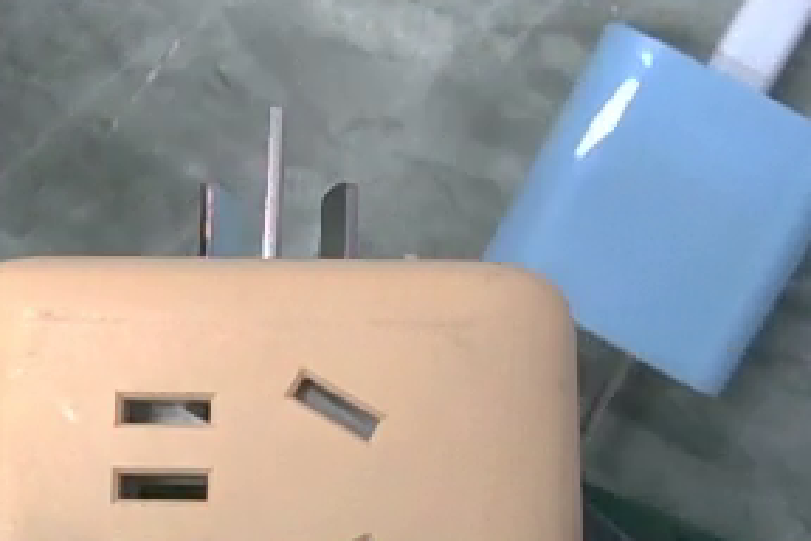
With x growing to the right, is centre_x minus the light blue charger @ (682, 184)'s x greater than zero? Format: JSON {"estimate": "no"}
Rotate the picture 90 degrees clockwise: which edge, bottom or top, is the light blue charger now closer to? Format: JSON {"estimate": "bottom"}
